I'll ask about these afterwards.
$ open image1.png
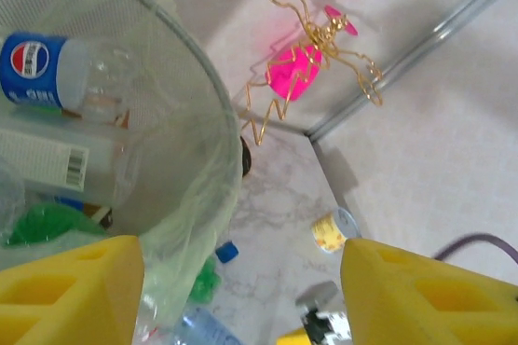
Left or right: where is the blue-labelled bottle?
left

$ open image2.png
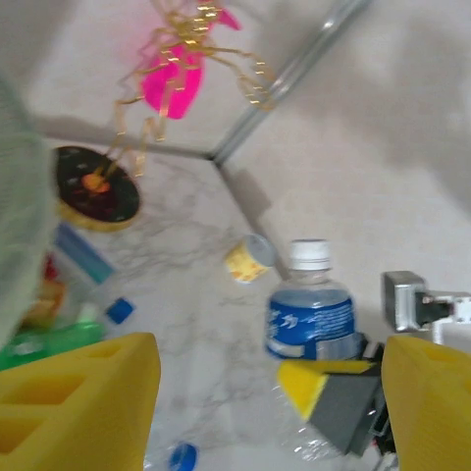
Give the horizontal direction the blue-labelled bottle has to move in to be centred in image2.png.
left

